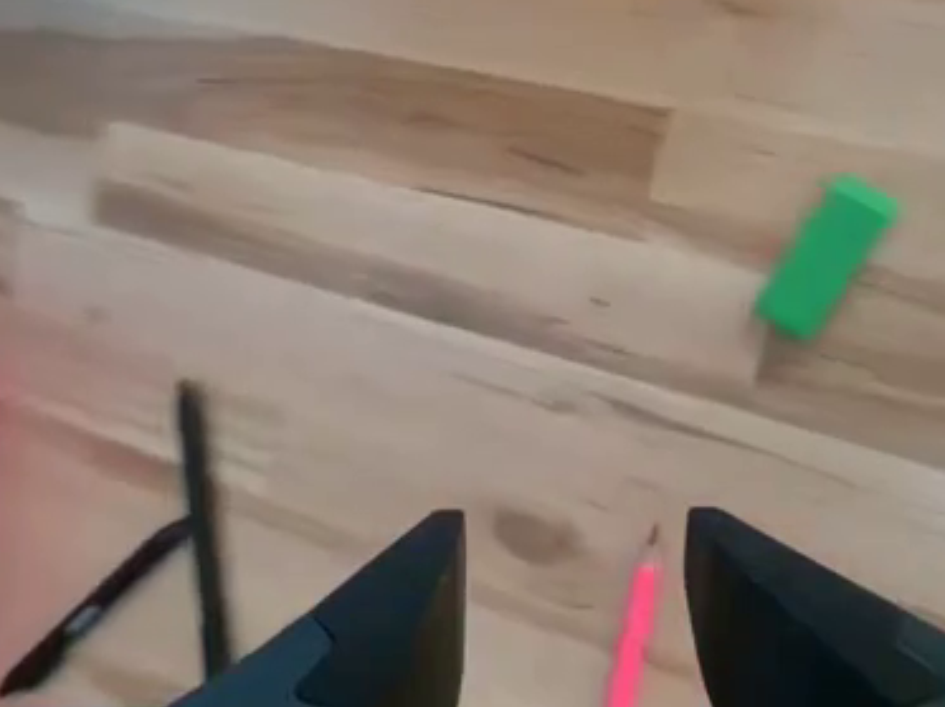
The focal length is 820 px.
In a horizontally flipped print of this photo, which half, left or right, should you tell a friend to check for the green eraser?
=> left
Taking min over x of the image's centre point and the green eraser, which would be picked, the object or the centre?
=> the centre
